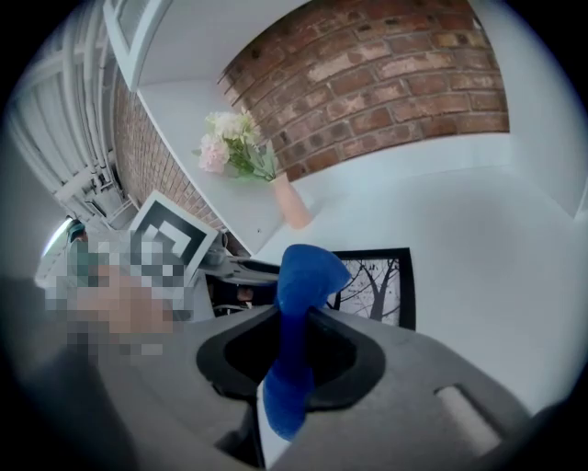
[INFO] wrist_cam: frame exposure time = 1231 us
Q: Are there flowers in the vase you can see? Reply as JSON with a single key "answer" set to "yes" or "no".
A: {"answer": "yes"}
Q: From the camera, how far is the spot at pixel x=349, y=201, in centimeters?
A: roughly 32.3 cm
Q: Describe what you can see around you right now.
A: A blue object with a flared end is in front of my gripper, with a white surface and a framed picture of bare trees behind it. A pink vase of pale flowers stands near a brick-patterned wall panel. To the left there is a black-and-white square marker, and part of the view is pixelated.
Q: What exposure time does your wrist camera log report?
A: The log reports an exposure time of 1231 us.
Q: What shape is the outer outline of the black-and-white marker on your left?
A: Square.
